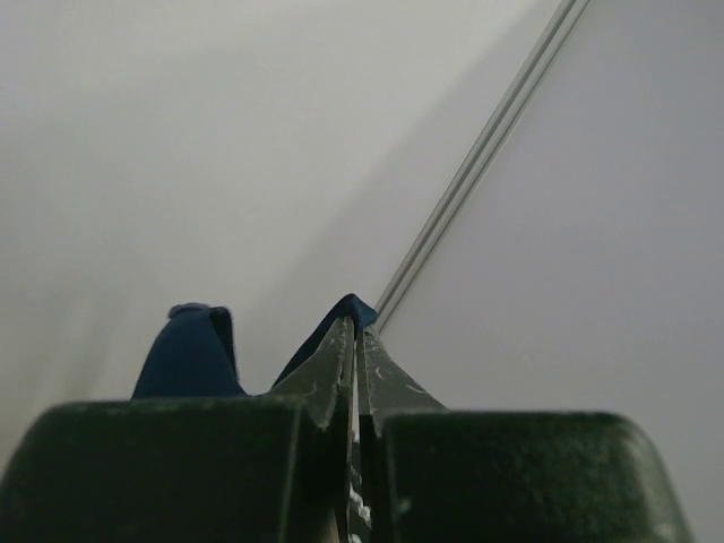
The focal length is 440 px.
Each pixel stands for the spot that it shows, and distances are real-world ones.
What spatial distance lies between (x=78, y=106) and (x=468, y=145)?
0.565 meters

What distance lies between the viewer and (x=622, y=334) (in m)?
0.632

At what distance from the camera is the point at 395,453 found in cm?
3.5

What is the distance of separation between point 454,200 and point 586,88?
0.257 m

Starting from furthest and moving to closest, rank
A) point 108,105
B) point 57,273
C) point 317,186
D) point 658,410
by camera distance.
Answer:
point 658,410 → point 317,186 → point 57,273 → point 108,105

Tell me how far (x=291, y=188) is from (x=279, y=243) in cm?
8.0

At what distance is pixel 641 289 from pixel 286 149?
0.519 meters

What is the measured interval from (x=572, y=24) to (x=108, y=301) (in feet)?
2.410

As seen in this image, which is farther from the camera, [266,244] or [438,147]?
[438,147]

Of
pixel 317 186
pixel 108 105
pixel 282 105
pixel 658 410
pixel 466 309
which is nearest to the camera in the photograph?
pixel 108 105

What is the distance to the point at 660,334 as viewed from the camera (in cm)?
60.5

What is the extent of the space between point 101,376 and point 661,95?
80.0 cm

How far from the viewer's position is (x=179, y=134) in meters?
0.386

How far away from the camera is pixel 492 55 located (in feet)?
2.052

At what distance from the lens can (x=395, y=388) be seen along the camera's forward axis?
0.292ft

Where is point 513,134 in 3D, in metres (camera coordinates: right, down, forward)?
(0.243, -0.230, 0.714)

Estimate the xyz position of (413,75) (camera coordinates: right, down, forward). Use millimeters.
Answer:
(62, -248, 543)

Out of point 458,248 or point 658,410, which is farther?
point 458,248

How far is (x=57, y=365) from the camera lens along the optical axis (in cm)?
45.1

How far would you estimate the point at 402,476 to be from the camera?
34mm

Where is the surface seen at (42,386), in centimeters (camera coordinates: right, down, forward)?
(-33.6, 11.6, 45.6)

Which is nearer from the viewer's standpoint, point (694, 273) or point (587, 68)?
point (694, 273)

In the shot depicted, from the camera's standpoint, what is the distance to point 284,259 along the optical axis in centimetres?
58.9
